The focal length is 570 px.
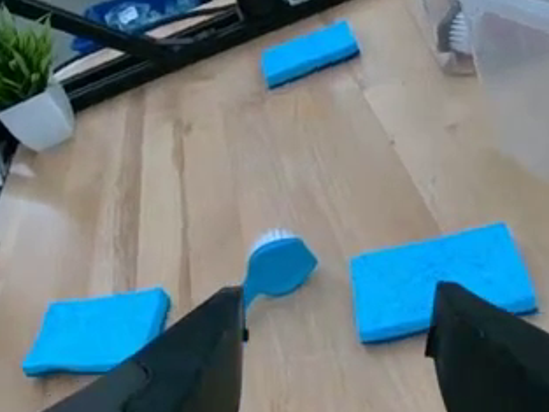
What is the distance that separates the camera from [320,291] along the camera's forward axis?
0.388 metres

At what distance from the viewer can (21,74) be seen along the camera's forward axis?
629 mm

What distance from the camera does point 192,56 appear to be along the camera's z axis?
2.375ft

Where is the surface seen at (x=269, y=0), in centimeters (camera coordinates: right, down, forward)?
(-0.7, -25.6, 70.5)

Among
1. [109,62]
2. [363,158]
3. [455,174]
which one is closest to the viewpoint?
[455,174]

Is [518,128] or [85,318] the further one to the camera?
[85,318]

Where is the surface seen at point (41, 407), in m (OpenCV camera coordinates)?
(-0.165, 0.143, 0.398)

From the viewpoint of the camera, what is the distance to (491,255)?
1.120 feet

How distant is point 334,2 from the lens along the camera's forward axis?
2.325ft

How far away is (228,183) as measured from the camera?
1.690 ft

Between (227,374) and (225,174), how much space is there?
448 mm

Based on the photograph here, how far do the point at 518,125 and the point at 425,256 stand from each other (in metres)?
0.111

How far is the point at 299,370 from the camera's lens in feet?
1.145

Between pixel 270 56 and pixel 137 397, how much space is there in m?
0.598

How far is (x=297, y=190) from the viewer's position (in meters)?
0.476

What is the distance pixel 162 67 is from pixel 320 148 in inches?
12.35

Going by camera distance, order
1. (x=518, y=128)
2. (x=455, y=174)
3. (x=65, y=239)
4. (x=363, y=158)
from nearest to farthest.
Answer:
(x=518, y=128) < (x=455, y=174) < (x=363, y=158) < (x=65, y=239)

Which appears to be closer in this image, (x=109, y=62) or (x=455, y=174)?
(x=455, y=174)

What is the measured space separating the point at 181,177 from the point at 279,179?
109mm

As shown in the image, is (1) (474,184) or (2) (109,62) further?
(2) (109,62)

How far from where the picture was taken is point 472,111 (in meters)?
0.469

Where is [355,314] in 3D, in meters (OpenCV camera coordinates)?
(0.050, 0.067, 0.347)

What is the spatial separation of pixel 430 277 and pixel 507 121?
0.126 metres
